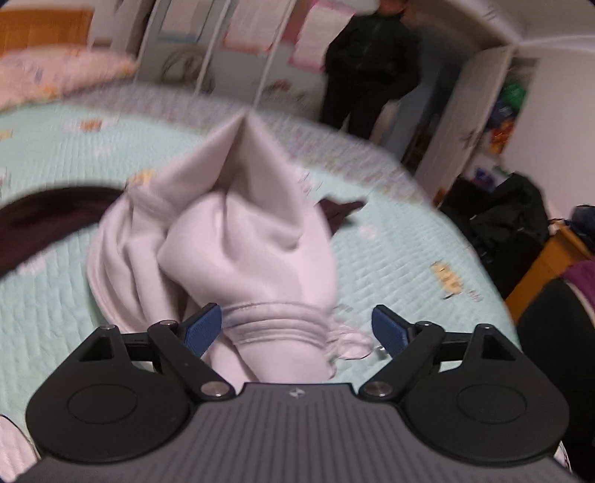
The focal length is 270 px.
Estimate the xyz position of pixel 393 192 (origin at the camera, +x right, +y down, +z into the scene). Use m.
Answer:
(0.298, -0.157, 0.829)

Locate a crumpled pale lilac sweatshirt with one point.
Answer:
[238,238]

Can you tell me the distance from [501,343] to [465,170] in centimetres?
266.6

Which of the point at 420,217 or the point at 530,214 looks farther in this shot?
the point at 530,214

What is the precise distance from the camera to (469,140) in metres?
2.069

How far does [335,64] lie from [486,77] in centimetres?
177.4

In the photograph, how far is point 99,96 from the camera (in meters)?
0.871

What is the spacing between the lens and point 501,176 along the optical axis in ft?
5.424

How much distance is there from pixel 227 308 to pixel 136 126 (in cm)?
70.9

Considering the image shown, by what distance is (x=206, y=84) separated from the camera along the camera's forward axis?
2025 millimetres

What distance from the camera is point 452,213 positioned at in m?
1.459

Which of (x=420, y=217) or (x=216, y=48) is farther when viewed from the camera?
(x=216, y=48)

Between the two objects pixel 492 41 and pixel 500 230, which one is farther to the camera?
pixel 492 41

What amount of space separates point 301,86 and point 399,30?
3.392ft

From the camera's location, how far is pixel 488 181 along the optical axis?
5.235 feet

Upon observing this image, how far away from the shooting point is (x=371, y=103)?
1.379 metres

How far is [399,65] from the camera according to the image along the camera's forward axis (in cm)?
125.7

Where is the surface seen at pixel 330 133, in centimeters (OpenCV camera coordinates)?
(16.6, -56.2, 134.7)
